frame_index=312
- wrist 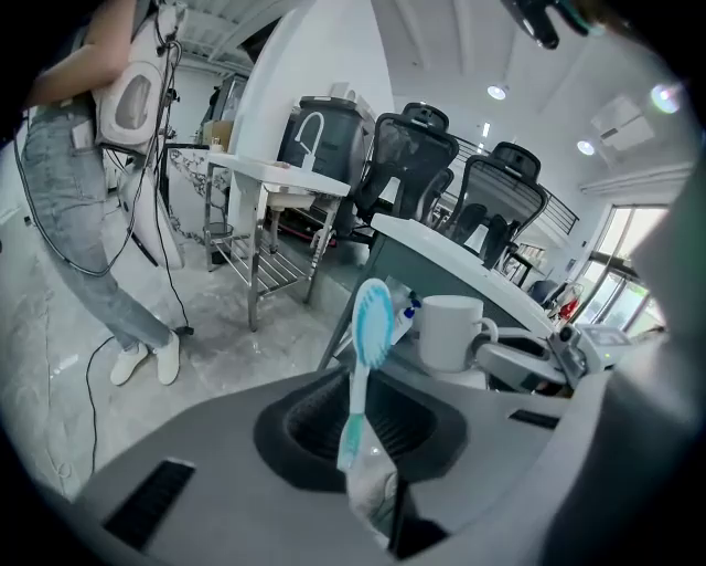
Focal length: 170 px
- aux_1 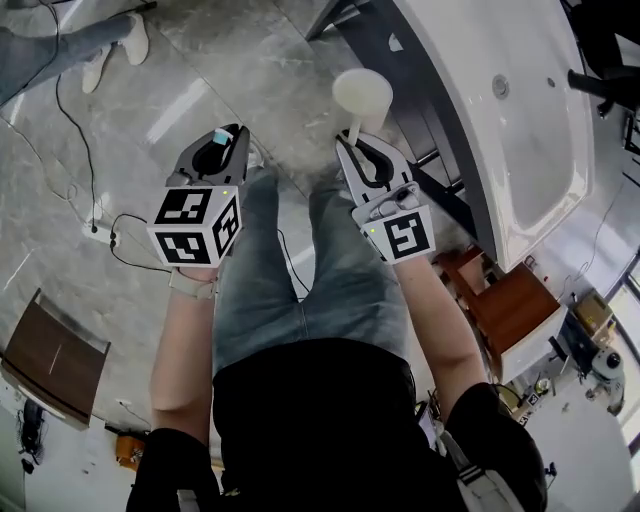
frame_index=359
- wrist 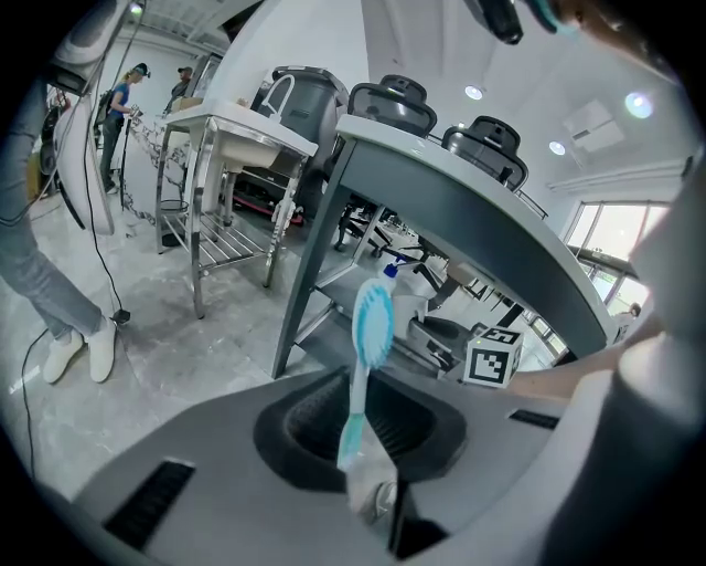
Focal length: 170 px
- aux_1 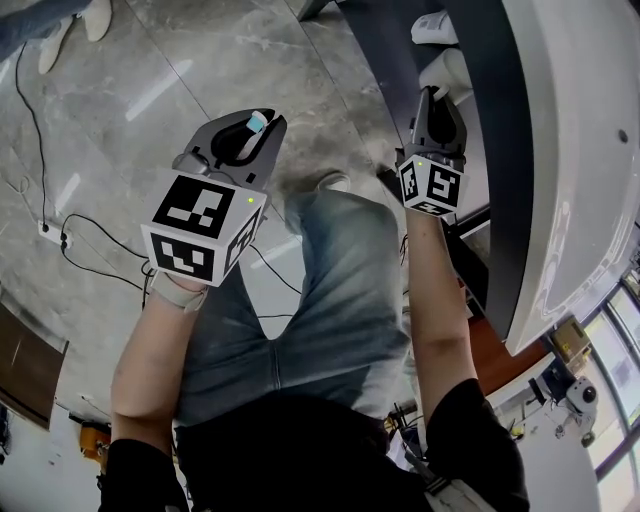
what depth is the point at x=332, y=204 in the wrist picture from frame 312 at 31.5 inches
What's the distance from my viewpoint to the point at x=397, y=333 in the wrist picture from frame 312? 20.9 inches
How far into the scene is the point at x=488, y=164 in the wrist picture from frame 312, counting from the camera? 25.7 inches
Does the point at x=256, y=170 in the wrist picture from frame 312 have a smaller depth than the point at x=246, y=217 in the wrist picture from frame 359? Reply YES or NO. YES
